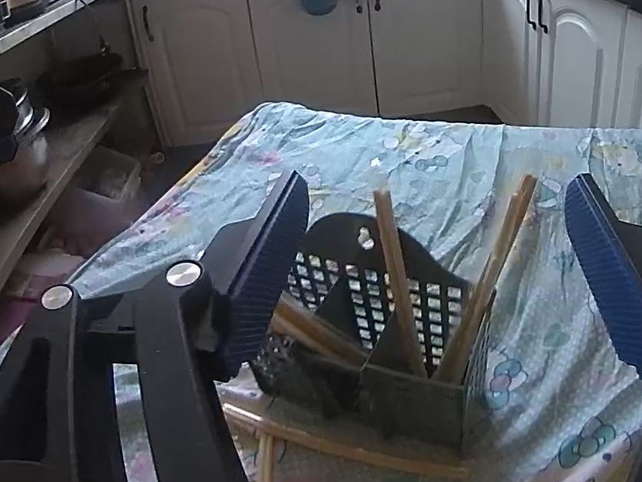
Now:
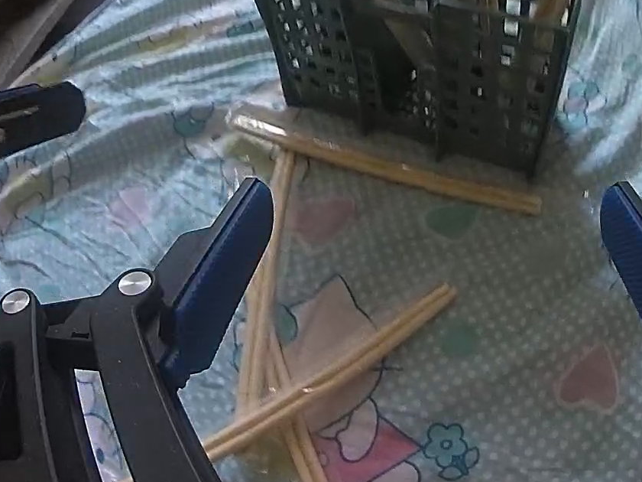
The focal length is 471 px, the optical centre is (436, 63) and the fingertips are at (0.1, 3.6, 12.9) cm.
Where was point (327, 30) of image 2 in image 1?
[286, 360]
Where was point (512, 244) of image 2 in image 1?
out of view
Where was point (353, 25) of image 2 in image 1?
[305, 365]
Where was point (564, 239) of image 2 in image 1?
out of view
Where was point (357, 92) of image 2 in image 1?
[317, 395]
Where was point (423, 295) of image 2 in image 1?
out of view
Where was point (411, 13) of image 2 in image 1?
[347, 367]
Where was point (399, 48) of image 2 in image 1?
[345, 375]
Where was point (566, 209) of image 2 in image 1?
[489, 474]
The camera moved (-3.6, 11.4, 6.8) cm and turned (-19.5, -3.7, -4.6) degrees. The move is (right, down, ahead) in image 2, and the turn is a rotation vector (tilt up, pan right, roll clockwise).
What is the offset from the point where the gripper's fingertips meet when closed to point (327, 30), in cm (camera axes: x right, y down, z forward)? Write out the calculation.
Match in image 1: (286, 360)
Lens distortion: too large to triangulate
Depth by eye ~ 25.2 cm
Right of the camera ~ -6.0 cm
Down from the camera ~ -1.8 cm
Offset = (right, down, depth) - fingertips = (-6.0, -1.8, 25.2) - (0.1, 3.6, 12.9) = (-6.1, -5.4, 12.3) cm
Between the fingers? no
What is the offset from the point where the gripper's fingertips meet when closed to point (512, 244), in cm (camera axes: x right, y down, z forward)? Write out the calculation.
Match in image 1: out of view, so can't triangulate
Depth by eye ~ 22.8 cm
Right of the camera ~ 3.9 cm
Down from the camera ~ 9.3 cm
Offset = (right, down, depth) - fingertips = (3.9, 9.3, 22.8) - (0.1, 3.6, 12.9) = (3.8, 5.7, 9.9) cm
Between the fingers? no
